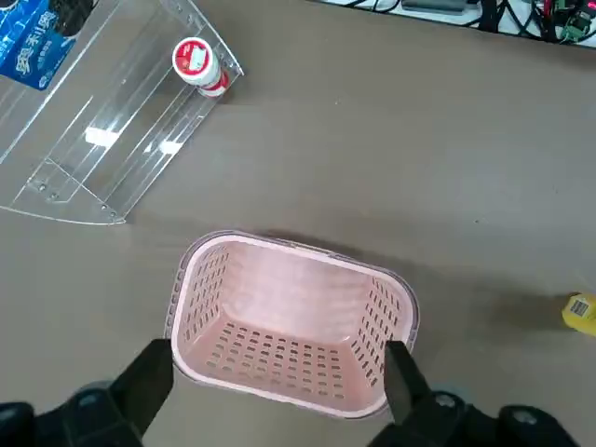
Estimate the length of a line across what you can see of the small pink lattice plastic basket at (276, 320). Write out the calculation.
Actual size: about 19.3 cm
Opposite edges: (273, 399), (310, 246)
Apparent size = sqrt((310 - 273)^2 + (399 - 246)^2) = 157 px
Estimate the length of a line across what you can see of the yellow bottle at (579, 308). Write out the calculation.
Actual size: about 6.1 cm
Opposite edges: (579, 294), (579, 331)
Apparent size = 331 - 294 = 37 px
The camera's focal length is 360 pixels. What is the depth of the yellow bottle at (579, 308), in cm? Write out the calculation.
Distance from the camera = focal length * actual size / apparent size = 360 * 6.1 / 37 = 59.4 cm
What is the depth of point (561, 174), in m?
0.59
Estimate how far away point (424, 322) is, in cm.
61.9
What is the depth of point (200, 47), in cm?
45.6
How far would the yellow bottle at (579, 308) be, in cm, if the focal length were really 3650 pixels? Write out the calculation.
Distance from the camera = focal length * actual size / apparent size = 3650 * 6.1 / 37 = 601.8 cm
